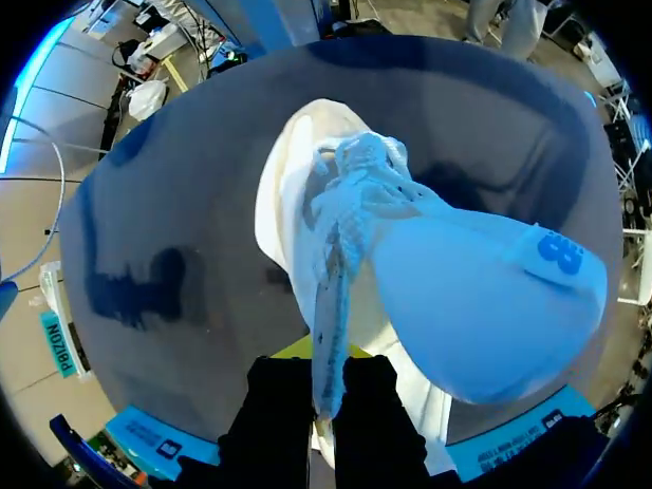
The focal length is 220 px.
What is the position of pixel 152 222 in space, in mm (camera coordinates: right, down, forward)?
(-253, -34, 254)

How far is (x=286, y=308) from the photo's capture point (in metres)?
0.235

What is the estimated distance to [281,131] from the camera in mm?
221

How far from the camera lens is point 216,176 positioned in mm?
235

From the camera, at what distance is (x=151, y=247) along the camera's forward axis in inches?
10.14

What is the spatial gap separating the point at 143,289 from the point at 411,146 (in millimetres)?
428

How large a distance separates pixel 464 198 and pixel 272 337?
26.6 cm

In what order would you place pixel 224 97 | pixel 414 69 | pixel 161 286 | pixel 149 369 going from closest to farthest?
pixel 414 69 < pixel 224 97 < pixel 161 286 < pixel 149 369

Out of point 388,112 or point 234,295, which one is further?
point 234,295

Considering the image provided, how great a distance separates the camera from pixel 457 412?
21.5 centimetres

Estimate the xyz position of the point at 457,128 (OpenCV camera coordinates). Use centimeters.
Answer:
(14.8, -13.2, 19.6)

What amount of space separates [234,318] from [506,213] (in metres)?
0.348

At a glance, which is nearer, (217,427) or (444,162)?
(444,162)

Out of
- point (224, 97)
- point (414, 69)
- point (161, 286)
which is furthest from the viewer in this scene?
point (161, 286)

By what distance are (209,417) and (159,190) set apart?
39.3 centimetres

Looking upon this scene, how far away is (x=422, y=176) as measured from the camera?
0.677 feet

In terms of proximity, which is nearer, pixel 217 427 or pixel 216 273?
pixel 216 273

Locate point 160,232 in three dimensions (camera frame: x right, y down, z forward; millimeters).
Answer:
(-235, -18, 253)

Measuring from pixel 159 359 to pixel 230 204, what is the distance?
317 mm

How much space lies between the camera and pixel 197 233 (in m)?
0.244

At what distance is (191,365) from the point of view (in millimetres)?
264

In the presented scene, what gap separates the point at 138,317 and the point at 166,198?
8.78 inches

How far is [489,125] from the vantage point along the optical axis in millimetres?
188
